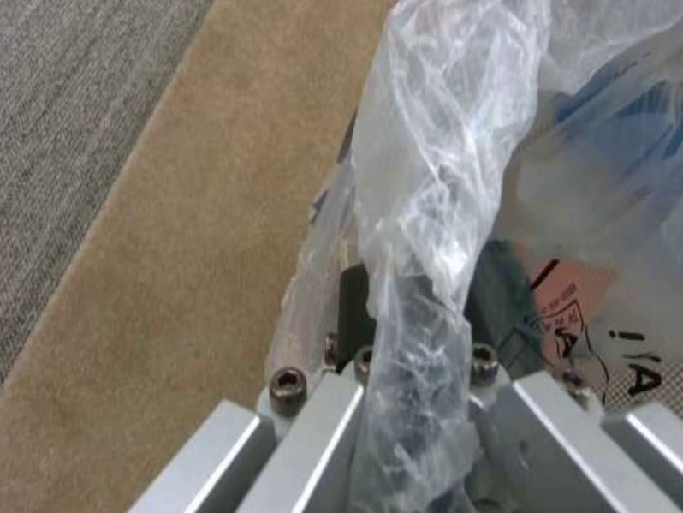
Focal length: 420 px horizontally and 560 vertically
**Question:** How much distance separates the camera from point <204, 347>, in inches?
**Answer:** ~18.1 inches

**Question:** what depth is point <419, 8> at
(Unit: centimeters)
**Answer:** ~11.3 centimeters

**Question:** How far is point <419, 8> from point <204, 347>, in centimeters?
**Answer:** ~40.5 centimeters

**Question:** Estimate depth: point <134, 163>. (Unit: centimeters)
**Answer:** ~50.5 centimeters

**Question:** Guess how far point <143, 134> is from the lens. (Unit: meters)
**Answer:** ~0.521 meters

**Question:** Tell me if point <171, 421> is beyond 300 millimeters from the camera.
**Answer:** Yes

